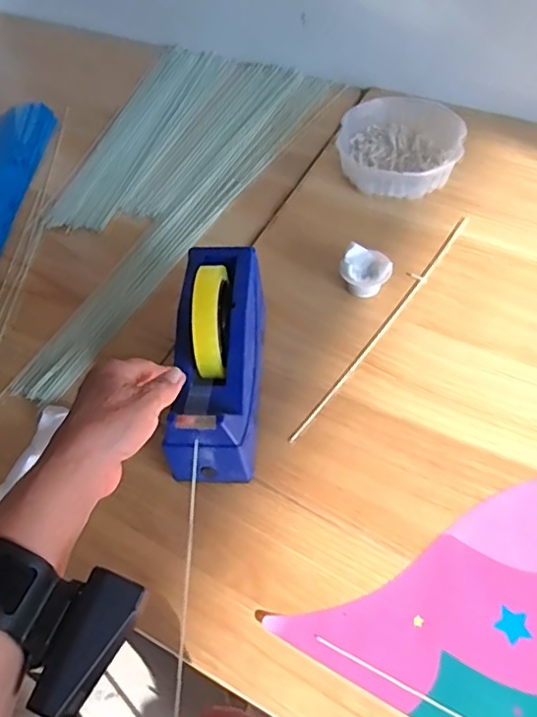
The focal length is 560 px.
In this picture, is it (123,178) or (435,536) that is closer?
(435,536)

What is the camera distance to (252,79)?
887mm

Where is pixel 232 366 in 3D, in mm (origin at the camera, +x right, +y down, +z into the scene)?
(-31, 7, 481)

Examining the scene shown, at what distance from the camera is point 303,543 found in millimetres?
472

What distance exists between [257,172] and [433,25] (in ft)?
1.104

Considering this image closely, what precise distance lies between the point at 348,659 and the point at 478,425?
236 millimetres

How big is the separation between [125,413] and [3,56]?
106.1 cm

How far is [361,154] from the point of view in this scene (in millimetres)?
747

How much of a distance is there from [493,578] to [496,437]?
0.421 feet

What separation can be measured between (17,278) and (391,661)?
1.858 feet

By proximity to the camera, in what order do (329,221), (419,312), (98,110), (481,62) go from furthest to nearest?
1. (98,110)
2. (481,62)
3. (329,221)
4. (419,312)

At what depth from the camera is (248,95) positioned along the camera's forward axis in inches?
34.02

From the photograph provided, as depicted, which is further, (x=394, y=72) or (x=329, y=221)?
(x=394, y=72)

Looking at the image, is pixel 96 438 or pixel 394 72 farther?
pixel 394 72

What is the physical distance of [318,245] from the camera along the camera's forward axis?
66.9 centimetres

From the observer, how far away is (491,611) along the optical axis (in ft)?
1.407

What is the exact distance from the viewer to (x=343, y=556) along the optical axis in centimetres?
46.4

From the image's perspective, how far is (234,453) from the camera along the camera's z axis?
1.493 feet

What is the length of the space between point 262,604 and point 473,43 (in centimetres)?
77.6

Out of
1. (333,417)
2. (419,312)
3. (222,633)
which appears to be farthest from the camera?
(419,312)

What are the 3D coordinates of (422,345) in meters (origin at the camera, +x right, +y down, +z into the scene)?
(0.158, -0.014, 0.580)

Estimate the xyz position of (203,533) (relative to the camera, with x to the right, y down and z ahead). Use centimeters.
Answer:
(-5.4, 14.5, 46.9)

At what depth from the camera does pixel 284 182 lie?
74.5 centimetres
